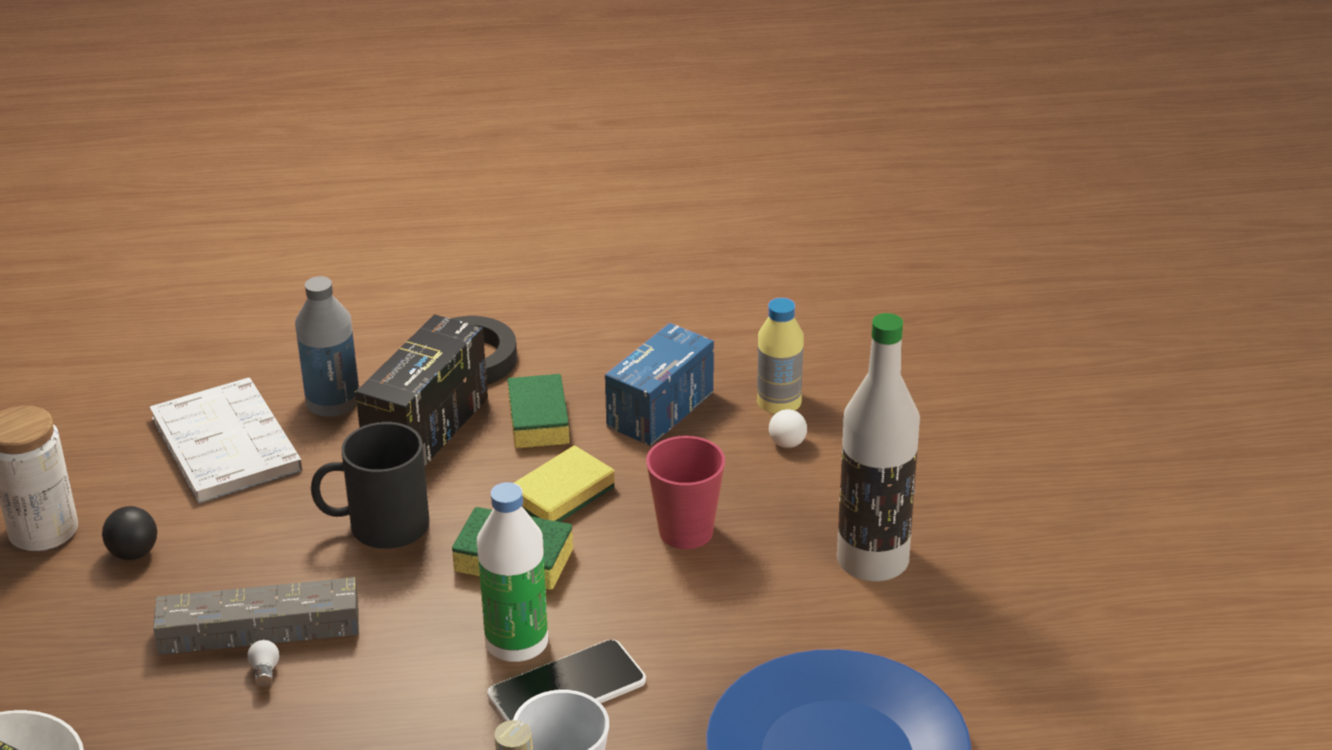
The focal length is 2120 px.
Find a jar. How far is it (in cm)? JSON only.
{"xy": [34, 481], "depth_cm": 219.7}
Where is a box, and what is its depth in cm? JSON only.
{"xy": [429, 383], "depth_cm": 232.7}
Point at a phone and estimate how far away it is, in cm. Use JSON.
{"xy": [573, 672], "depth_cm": 208.8}
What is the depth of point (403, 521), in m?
2.239
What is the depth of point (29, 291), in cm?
266.1
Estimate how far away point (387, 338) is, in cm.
257.1
